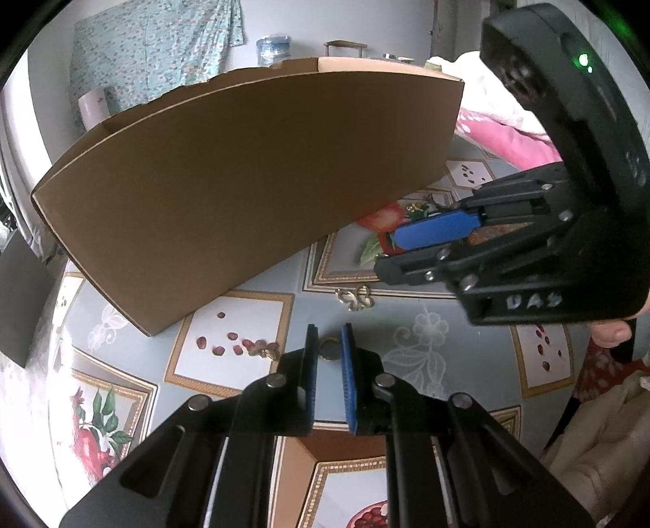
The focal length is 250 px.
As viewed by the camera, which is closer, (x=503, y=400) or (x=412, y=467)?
(x=412, y=467)

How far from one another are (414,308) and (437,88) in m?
0.158

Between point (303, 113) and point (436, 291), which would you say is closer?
point (303, 113)

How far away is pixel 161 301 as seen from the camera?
118 mm

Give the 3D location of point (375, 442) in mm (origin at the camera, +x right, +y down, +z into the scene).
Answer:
(23, 78, 96)

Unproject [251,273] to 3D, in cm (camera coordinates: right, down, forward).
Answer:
(-4.7, 0.0, 15.3)

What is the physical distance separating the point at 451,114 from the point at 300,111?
0.153m

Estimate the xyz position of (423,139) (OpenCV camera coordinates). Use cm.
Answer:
(7.7, -10.6, 16.5)

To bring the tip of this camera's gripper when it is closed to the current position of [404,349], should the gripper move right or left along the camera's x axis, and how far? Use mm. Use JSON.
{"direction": "right", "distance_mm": 43}

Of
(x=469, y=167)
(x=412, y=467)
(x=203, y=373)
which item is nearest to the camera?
(x=412, y=467)

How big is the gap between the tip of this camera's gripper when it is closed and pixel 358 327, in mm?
19

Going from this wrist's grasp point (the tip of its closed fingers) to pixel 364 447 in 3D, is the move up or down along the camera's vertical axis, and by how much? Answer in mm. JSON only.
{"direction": "down", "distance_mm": 45}

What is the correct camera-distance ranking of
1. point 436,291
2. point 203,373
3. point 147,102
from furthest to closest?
1. point 147,102
2. point 436,291
3. point 203,373

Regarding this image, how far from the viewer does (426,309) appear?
140mm

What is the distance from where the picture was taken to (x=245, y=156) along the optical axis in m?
0.096

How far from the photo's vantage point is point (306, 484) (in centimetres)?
8.3

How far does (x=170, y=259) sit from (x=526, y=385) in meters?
0.210

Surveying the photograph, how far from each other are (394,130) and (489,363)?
15.5 cm

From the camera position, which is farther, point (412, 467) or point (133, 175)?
point (133, 175)

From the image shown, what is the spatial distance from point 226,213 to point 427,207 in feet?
0.544

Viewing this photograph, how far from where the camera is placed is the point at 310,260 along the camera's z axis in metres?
0.165

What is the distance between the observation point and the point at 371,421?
6.6 centimetres

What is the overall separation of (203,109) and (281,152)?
0.044m

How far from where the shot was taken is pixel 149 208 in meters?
0.083

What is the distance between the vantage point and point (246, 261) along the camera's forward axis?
0.143 meters

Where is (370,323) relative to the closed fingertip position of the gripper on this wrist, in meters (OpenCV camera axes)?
(0.025, -0.007, 0.006)

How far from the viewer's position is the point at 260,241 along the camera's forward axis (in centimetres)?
13.9
